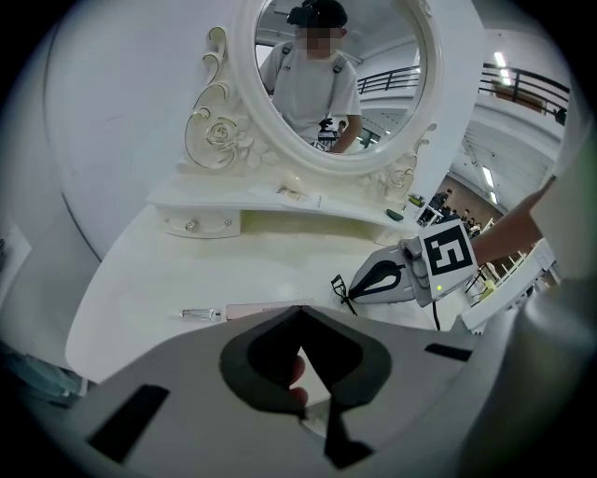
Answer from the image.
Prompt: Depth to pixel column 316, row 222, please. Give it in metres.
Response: Approx. 0.41 metres

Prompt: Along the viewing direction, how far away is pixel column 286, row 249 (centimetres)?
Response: Approx. 30 centimetres

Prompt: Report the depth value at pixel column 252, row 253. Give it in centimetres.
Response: Approx. 27 centimetres

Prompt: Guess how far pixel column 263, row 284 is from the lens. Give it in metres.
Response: Approx. 0.22 metres

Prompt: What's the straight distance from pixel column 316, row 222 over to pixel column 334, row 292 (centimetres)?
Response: Approx. 22 centimetres

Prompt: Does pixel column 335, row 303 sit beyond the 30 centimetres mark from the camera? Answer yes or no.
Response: No

